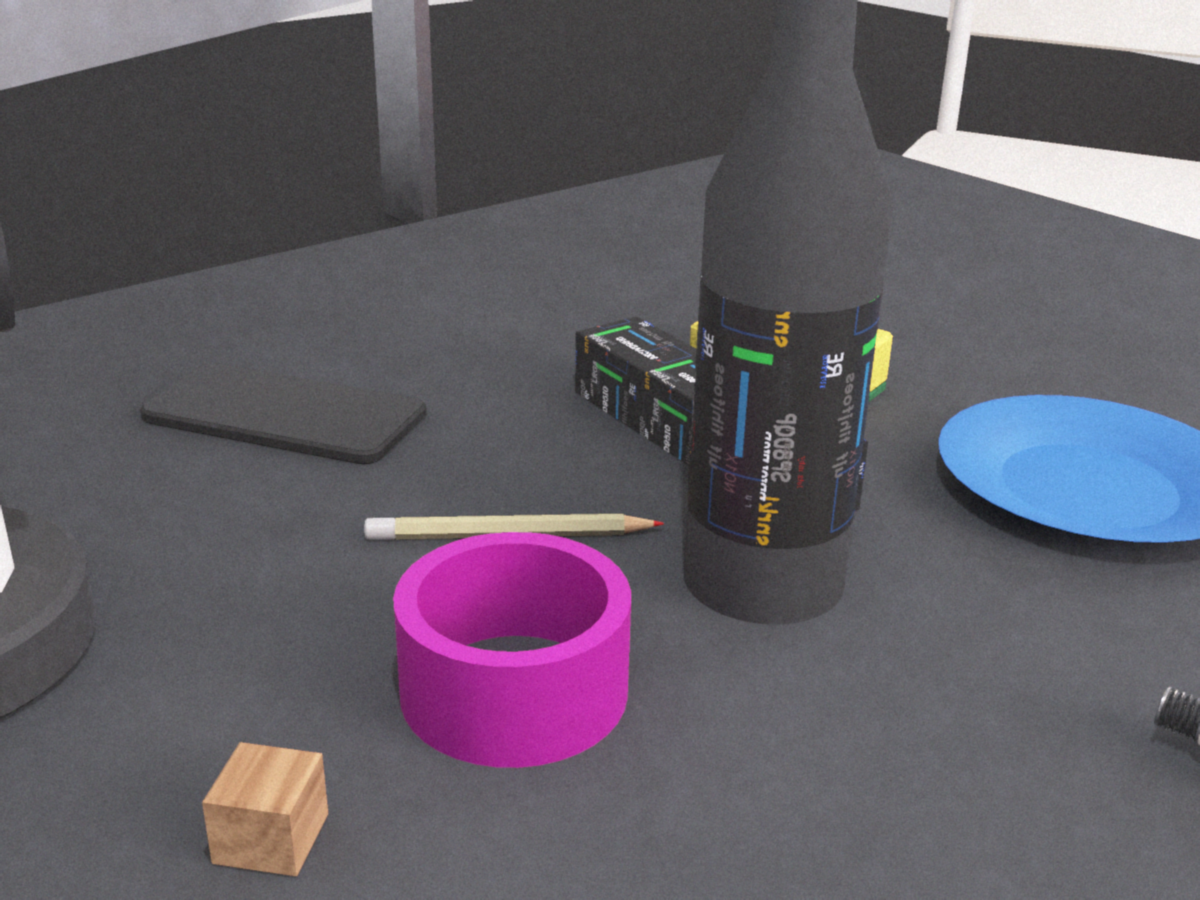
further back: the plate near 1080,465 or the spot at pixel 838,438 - The plate near 1080,465
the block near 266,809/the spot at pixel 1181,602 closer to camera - The block near 266,809
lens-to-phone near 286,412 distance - 0.751 m
